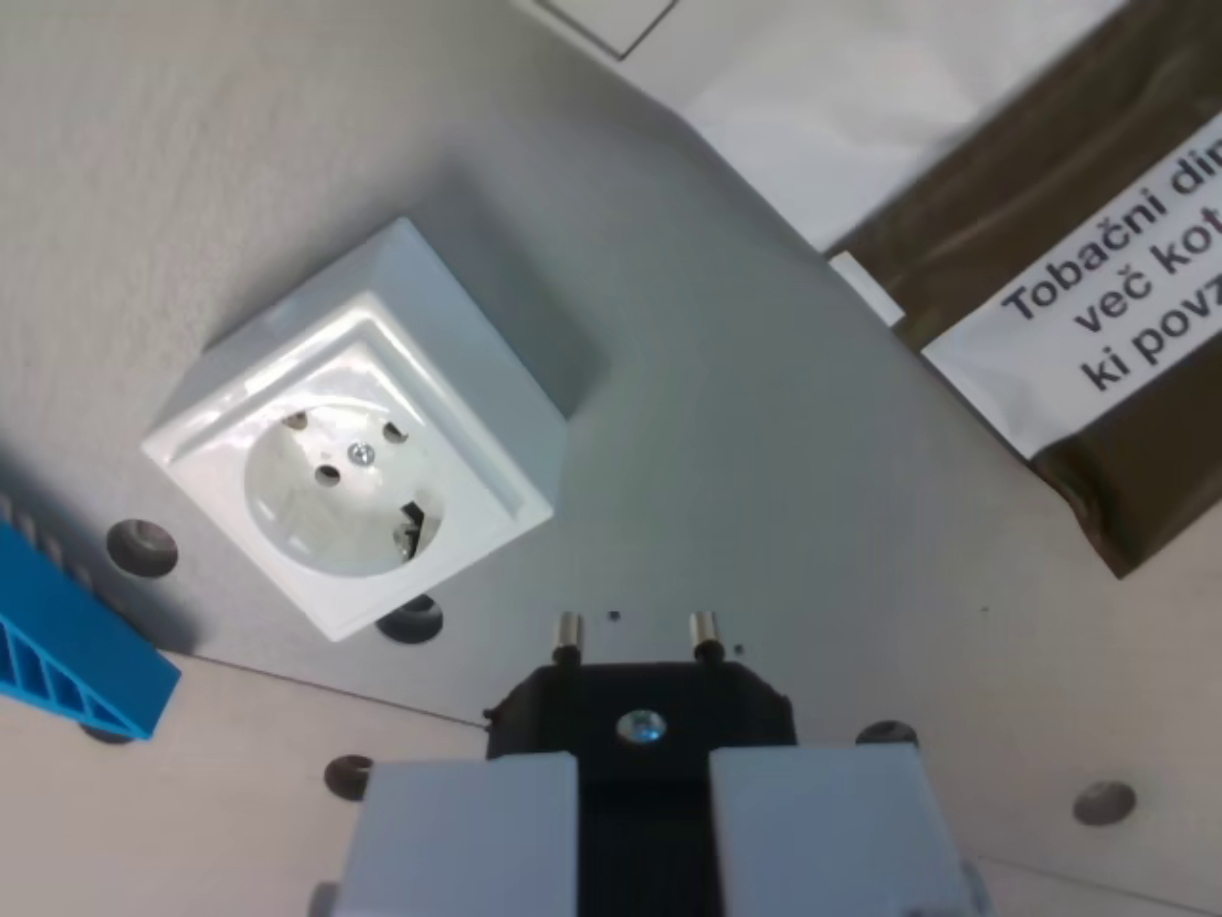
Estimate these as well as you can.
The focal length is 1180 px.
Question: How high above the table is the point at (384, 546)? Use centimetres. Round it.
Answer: 4 centimetres

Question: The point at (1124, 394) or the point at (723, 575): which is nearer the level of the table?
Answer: The point at (723, 575)

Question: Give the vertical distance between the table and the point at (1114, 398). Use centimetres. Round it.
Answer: 2 centimetres

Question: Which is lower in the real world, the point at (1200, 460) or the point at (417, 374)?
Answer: The point at (1200, 460)

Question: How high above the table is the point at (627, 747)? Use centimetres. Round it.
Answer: 17 centimetres

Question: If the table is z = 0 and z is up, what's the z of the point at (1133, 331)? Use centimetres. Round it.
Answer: 2 centimetres

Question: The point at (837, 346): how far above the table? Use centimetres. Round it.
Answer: 0 centimetres

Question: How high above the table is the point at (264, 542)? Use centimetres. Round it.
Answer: 5 centimetres

